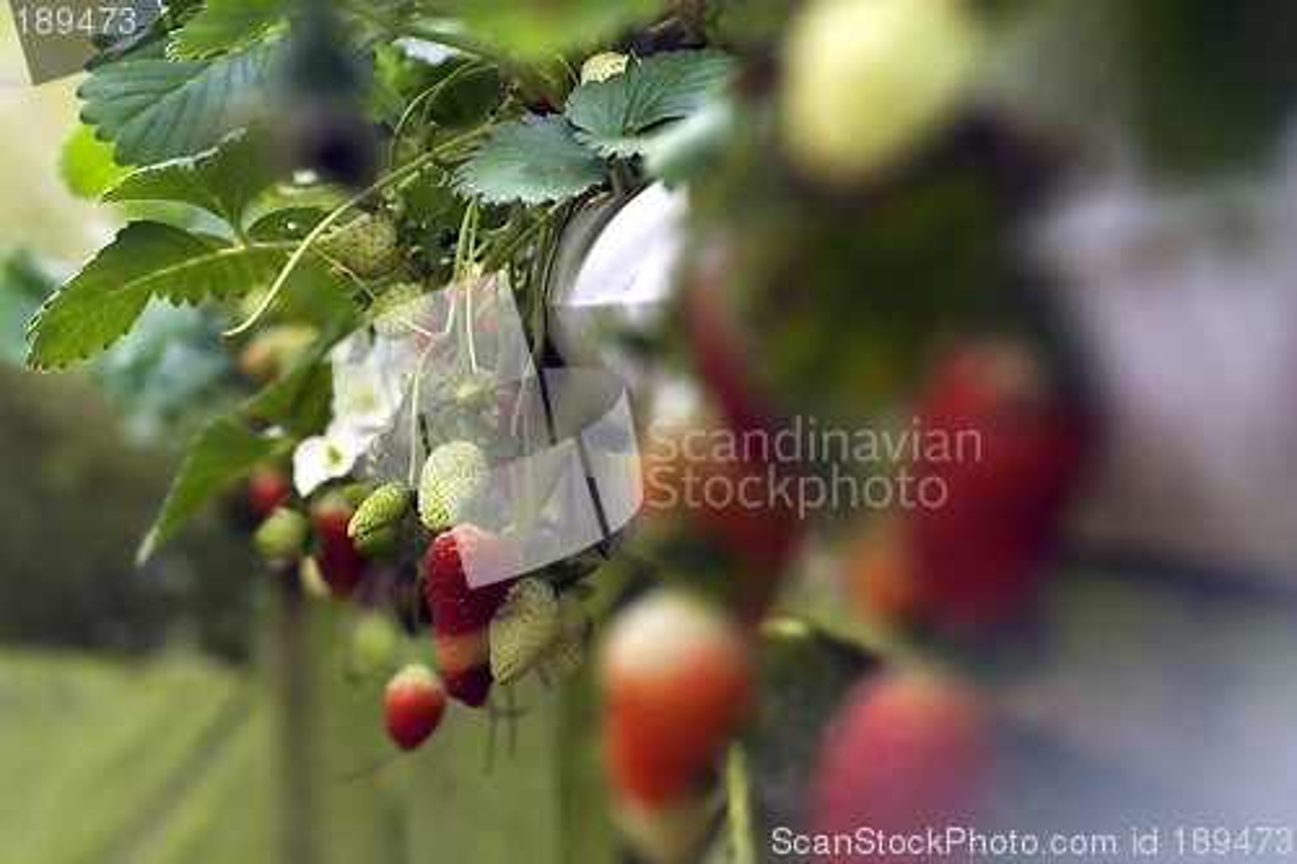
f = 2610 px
1. I'm trying to tell which is farther from the camera, the spot at (1293,89) or the white strawberry flower near (328,455).
The white strawberry flower near (328,455).
2. Who's closer to the camera, the red strawberry near (989,483) or the green stem near (333,221)?
The red strawberry.
3. Kindly provide the distance between the green stem near (333,221) and the green leaf near (138,284). Report lengths in millimeters.
Roughly 67 millimeters.
4. Ranking the spot at (815,400) and the green leaf near (138,284) by distance from the camera, which comes out farther?
The green leaf near (138,284).
5. From the camera's point of view, is the spot at (774,159) more than 600 millimeters away? (Y/N)
N.
6. Depth to the spot at (779,483), please. Report lengths in millimeters.
Roughly 364 millimeters.
7. How far from the white strawberry flower near (328,455) is the red strawberry near (989,483) in millimeters?
Roughly 391 millimeters.
